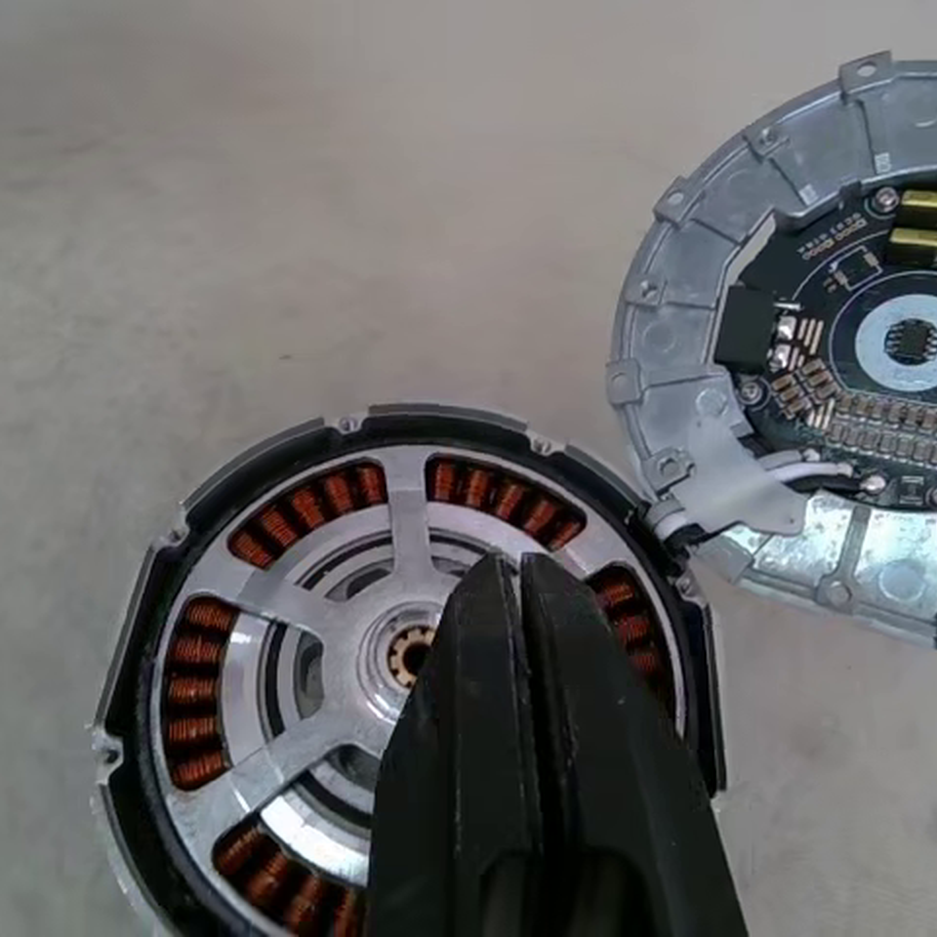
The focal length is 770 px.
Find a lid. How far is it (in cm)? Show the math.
Location: (836, 366)
Edge pixels: (835, 82), (835, 610)
Apparent size = 610 - 82 = 528 px
Physical size ≈ 8.4 cm
Distance from the camera = focal length · physical size / apparent size = 770 · 8.4 / 528 = 12.2 cm
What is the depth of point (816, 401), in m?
0.121
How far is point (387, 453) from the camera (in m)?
0.113
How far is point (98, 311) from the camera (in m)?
0.172
